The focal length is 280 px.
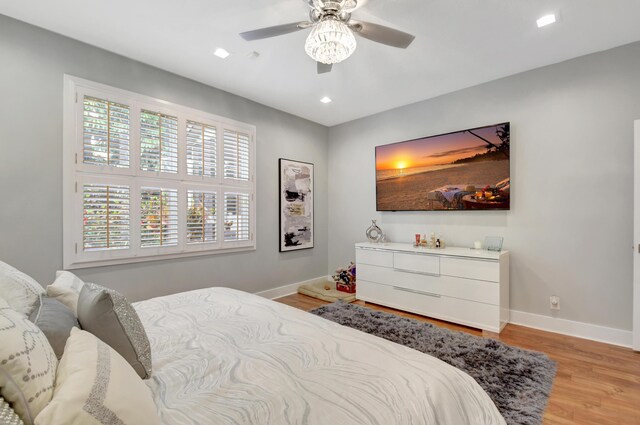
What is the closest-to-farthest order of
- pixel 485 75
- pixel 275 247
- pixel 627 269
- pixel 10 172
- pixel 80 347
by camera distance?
pixel 80 347, pixel 10 172, pixel 627 269, pixel 485 75, pixel 275 247

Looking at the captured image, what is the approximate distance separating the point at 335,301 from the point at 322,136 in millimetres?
2754

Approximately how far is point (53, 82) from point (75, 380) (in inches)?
111

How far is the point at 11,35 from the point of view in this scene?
221 cm

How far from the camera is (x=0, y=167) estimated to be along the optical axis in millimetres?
2156

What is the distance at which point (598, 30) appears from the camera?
7.77 ft

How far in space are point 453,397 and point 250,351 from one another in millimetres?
843

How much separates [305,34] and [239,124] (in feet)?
5.22

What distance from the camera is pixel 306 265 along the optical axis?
180 inches

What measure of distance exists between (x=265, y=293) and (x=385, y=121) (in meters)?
3.07

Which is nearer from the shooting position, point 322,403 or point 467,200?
point 322,403

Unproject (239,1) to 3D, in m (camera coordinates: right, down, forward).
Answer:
(-0.58, -1.52, 2.04)

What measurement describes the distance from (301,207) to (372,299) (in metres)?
1.74

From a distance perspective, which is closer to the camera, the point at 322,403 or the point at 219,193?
the point at 322,403

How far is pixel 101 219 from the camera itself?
102 inches

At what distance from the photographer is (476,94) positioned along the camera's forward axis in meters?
3.41

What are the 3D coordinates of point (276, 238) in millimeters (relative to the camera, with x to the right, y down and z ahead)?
(-639, 382, 4156)

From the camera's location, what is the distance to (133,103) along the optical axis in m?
2.78

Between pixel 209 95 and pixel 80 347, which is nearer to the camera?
pixel 80 347

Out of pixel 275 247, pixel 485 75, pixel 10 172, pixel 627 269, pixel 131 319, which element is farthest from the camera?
pixel 275 247

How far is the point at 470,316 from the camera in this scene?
300cm

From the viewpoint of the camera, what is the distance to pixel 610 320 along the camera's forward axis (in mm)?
2664

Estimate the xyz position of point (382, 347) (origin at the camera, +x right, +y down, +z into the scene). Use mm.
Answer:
(290, 627, 1313)
